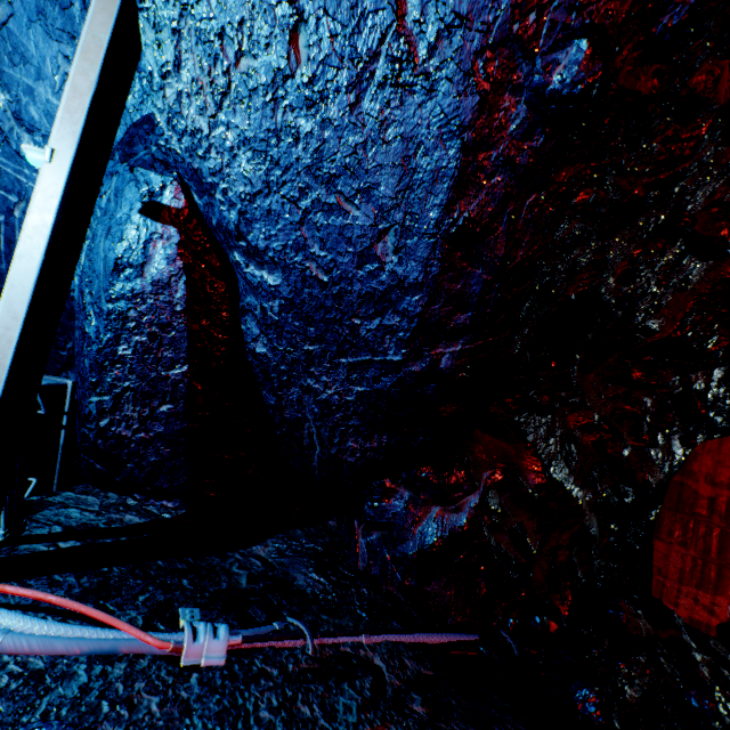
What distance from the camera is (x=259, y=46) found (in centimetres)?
128

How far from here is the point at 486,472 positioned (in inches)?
97.1

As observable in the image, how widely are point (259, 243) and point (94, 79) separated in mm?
953

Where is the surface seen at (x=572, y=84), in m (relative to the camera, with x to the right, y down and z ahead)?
(0.56, -0.76, 0.99)

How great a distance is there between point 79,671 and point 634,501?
3697mm

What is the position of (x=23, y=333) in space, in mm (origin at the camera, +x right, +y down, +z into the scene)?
(-1495, -137, 1598)

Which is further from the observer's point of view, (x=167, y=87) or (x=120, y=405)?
(x=120, y=405)

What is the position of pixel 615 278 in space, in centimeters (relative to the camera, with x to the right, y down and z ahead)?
(123, -42, 179)

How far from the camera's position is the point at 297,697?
5.00 feet

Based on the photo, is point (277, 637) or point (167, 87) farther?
point (277, 637)

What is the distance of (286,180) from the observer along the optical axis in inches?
61.0

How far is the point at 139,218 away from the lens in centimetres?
219

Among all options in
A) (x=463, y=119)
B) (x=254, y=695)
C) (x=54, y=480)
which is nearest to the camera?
(x=463, y=119)

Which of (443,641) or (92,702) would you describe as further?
(443,641)

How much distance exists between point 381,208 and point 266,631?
2.11m

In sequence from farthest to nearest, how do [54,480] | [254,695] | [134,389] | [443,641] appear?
[54,480] → [134,389] → [443,641] → [254,695]

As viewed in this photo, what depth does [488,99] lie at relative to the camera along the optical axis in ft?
3.65

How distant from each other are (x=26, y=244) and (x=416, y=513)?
2.55 m

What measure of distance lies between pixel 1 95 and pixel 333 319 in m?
2.92

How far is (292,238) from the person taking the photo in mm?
1719

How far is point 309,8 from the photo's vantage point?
1163mm

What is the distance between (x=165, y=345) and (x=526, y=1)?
245 cm

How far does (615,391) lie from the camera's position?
8.87 feet
